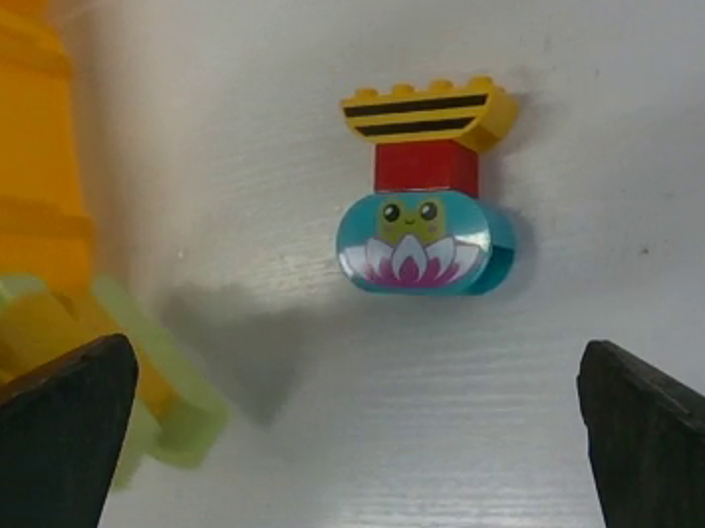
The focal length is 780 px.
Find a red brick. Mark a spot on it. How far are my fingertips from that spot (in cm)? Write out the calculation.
Where the fingertips would meet: at (353, 356), depth ~ 14.9 cm
Red brick: at (425, 169), depth ~ 29.1 cm
Ahead = object depth - fingertip depth = 29.1 - 14.9 = 14.2 cm
Right of the fingertips ~ 2.2 cm
Down from the fingertips ~ -5.2 cm
Total distance = sqrt(ahead**2 + right**2 + down**2) = sqrt(14.2**2 + 2.2**2 + (-5.2)**2) = 15.3 cm
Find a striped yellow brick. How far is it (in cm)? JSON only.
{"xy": [425, 112], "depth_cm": 29.2}
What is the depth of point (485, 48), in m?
0.316
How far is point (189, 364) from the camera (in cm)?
33.6
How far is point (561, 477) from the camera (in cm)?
29.5
